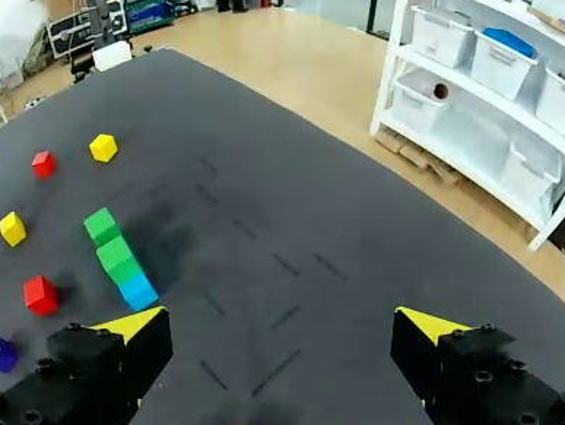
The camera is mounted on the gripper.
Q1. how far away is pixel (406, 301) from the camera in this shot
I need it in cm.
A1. 29.3 cm

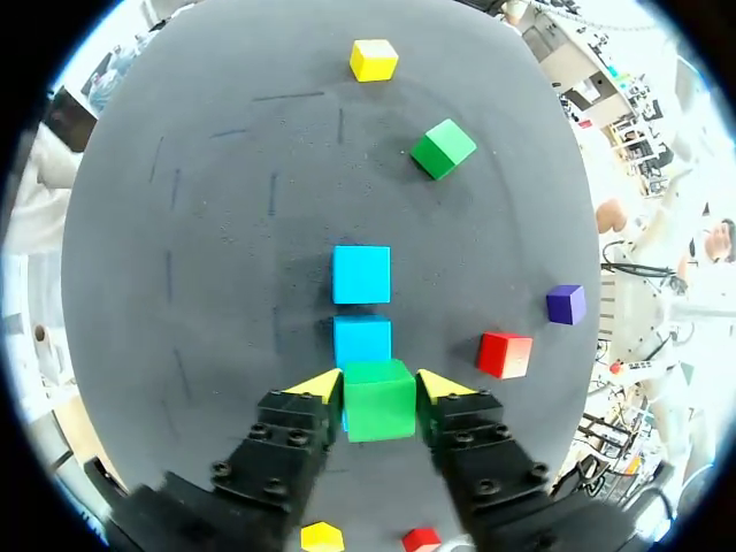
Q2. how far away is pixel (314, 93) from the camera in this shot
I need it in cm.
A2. 14.9 cm

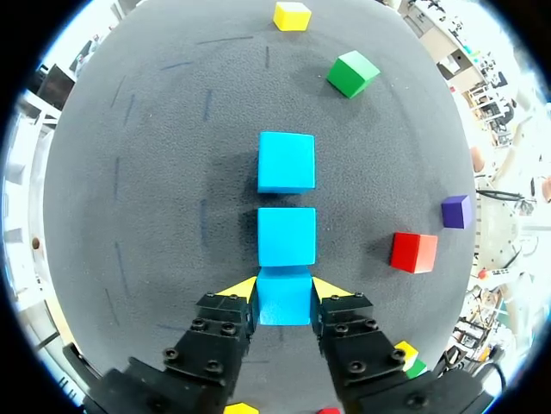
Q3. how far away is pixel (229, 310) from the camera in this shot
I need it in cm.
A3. 6.6 cm

